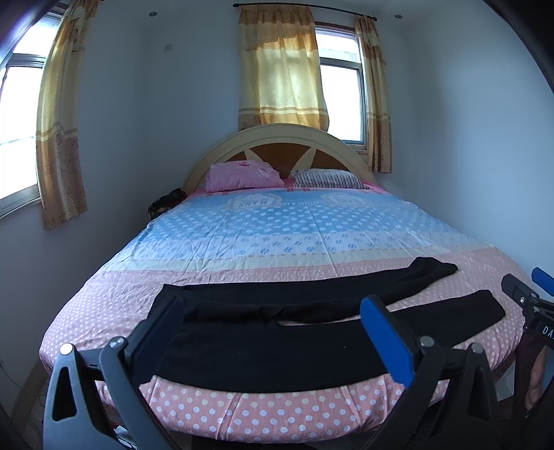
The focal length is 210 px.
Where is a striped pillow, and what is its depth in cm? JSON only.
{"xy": [339, 178], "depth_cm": 166.7}
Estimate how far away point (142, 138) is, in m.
1.80
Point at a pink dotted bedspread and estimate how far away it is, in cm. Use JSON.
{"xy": [114, 300], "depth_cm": 44.1}
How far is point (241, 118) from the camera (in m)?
1.79
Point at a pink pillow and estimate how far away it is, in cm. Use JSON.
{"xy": [231, 175], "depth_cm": 155.9}
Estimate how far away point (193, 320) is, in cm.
39.5
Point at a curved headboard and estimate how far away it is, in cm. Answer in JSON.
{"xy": [289, 147], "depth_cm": 187.5}
